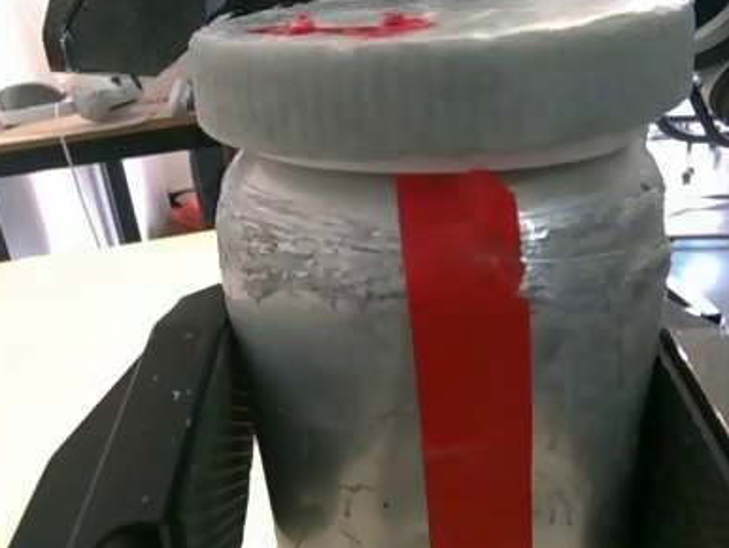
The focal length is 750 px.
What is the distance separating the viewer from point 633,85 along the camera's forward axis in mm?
63

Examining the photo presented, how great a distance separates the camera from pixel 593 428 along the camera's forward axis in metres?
0.070

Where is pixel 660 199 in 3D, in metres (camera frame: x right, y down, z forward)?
(0.028, -0.007, 0.070)

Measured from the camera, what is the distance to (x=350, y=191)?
0.211ft

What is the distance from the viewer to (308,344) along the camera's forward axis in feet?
0.226

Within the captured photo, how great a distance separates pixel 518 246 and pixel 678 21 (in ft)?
0.082

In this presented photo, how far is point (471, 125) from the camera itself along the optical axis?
60mm

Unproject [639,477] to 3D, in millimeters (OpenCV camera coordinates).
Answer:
(29, 21, 78)

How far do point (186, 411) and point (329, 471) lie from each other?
16mm

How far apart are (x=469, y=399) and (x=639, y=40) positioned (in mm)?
34

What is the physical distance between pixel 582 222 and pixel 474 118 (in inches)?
0.52

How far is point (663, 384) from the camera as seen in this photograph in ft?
0.239

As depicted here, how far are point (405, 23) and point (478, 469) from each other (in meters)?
0.041

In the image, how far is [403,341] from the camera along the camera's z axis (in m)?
0.065

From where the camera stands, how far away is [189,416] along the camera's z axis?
6.8 cm

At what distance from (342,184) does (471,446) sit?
2.6cm

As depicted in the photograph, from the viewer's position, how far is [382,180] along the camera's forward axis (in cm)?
6.3

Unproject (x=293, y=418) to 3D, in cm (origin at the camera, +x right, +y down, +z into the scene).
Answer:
(-0.7, 1.4, 7.5)
